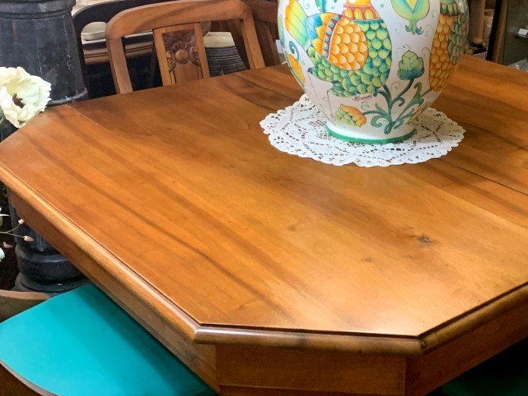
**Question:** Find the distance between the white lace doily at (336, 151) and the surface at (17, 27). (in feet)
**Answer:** 2.6 feet

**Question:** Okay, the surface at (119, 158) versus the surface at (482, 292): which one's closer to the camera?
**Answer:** The surface at (482, 292)

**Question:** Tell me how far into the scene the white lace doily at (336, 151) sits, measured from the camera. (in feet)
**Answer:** 7.4 feet

